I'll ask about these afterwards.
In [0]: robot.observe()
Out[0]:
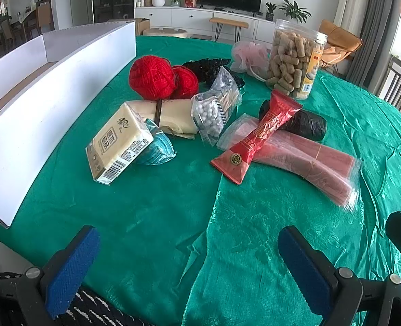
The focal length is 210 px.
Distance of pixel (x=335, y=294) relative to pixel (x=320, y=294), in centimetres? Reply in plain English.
As the crow flies, pixel (x=320, y=294) to pixel (x=335, y=294) is 0.8 cm.
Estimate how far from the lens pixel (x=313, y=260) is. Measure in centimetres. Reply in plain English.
In camera coordinates, pixel (x=313, y=260) has a depth of 6.9 cm.
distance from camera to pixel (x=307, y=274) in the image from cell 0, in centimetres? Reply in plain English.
The camera's distance to pixel (x=307, y=274) in the image from cell 0 comes out to 7.0 cm.
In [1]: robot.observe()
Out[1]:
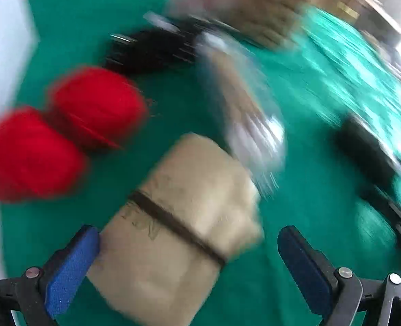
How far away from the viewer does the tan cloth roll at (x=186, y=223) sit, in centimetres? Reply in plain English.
Measured from the camera, the tan cloth roll at (x=186, y=223) is 9.7 cm away.
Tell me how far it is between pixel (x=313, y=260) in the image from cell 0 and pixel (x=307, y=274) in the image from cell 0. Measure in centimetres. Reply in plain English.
The real-world distance between pixel (x=313, y=260) in the image from cell 0 and pixel (x=307, y=274) in the image from cell 0 is approximately 0.7 cm.
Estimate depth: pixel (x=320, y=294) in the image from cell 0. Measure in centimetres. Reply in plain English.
Looking through the camera, pixel (x=320, y=294) in the image from cell 0 is about 5.9 cm away.
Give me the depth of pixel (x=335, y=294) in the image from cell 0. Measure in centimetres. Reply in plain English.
Measured from the camera, pixel (x=335, y=294) in the image from cell 0 is 5.2 cm away.
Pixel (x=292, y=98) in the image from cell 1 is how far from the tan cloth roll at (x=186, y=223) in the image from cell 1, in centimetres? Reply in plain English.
The tan cloth roll at (x=186, y=223) in the image from cell 1 and pixel (x=292, y=98) in the image from cell 1 are 17.3 cm apart.
